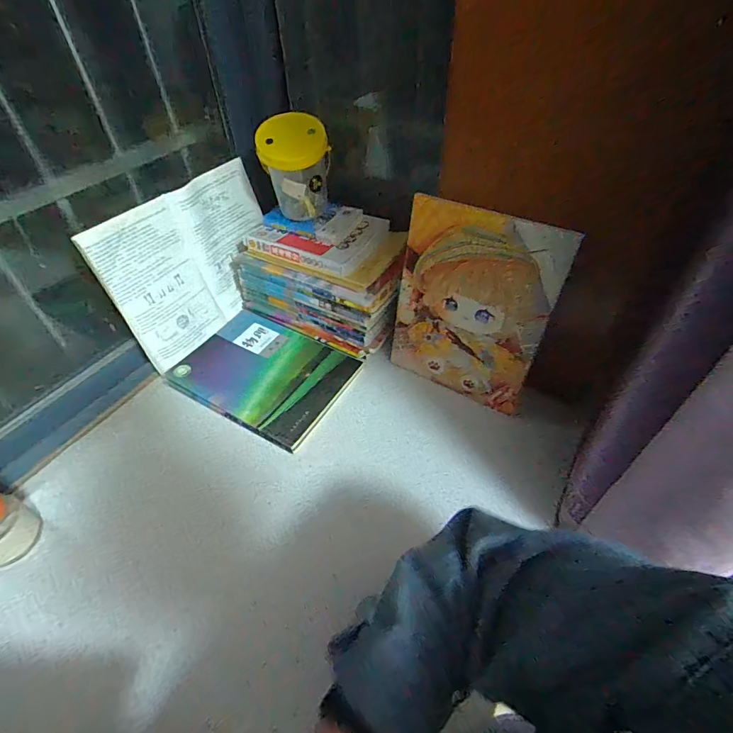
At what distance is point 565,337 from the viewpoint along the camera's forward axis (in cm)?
60.5

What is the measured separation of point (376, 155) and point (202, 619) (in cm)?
89.4

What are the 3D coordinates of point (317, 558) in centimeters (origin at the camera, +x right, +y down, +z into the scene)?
(-6.4, 25.4, 54.7)

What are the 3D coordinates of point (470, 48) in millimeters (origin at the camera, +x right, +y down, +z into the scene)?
(154, -472, 614)

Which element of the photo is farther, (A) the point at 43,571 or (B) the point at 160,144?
(B) the point at 160,144

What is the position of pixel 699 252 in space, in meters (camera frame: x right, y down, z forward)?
(0.281, -0.097, 0.349)

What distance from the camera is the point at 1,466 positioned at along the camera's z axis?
2.071ft

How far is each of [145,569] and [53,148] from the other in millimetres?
612

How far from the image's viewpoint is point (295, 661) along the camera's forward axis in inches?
18.29

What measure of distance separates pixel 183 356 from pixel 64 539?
0.341 m

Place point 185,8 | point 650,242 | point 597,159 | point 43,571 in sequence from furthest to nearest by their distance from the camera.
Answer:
point 185,8
point 43,571
point 597,159
point 650,242

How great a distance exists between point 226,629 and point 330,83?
963 millimetres

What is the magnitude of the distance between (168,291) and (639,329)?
0.731 metres

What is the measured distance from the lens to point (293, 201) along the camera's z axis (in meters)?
0.774

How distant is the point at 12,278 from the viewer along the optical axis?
62.5 centimetres

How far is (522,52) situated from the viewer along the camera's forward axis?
0.545m

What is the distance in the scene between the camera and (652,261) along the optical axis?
41.9 cm

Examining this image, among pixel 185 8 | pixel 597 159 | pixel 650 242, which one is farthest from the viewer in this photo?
pixel 185 8

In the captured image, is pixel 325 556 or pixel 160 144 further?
pixel 160 144

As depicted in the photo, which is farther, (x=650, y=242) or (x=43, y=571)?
(x=43, y=571)

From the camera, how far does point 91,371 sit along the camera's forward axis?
2.394 feet

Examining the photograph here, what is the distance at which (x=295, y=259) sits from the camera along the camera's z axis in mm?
758

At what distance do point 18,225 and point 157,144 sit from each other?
26.3 centimetres
